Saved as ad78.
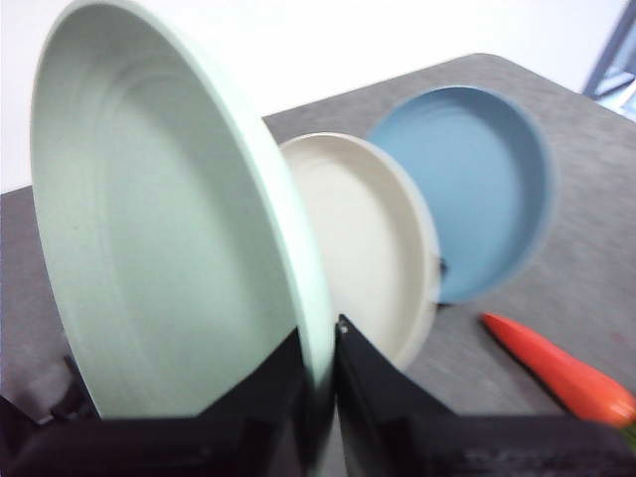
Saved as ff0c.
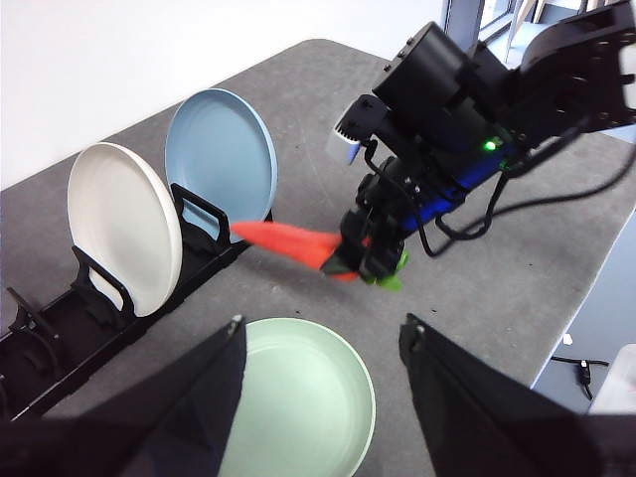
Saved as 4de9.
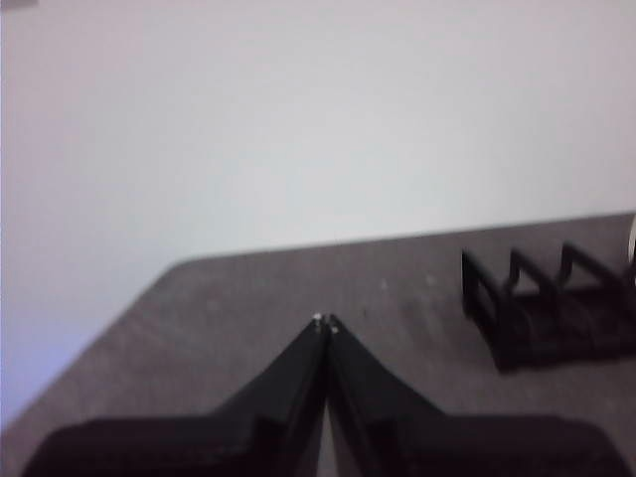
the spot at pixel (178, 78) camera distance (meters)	0.73
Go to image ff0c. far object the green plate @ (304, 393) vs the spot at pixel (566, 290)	spot at pixel (566, 290)
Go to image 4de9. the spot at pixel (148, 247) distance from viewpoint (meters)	0.82
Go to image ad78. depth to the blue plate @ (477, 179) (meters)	0.42
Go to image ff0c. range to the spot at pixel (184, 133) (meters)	0.62
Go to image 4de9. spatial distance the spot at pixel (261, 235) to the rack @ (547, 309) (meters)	0.49
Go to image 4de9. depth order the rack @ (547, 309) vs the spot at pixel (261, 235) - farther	spot at pixel (261, 235)
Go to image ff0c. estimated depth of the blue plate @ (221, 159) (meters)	0.61
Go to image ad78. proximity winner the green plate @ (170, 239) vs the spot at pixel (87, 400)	green plate @ (170, 239)
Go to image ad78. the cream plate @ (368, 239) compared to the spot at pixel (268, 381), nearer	spot at pixel (268, 381)
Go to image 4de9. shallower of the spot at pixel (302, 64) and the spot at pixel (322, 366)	spot at pixel (322, 366)
